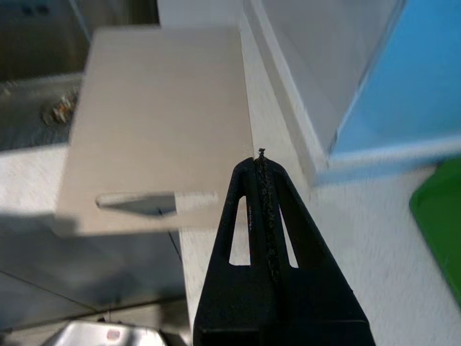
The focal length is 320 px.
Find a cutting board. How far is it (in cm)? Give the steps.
Pixel: (161, 130)
Edges: (71, 132), (250, 131)
Size in pixels = sqrt((250 - 71)^2 + (132 - 131)^2) = 179 px
Actual size ≈ 25.7 cm
Depth = focal length * actual size / size in pixels = 320 * 25.7 / 179 = 45.9 cm
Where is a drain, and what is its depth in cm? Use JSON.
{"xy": [58, 110], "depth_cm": 73.2}
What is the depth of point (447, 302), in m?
0.343
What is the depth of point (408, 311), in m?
0.338
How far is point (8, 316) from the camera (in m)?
0.852
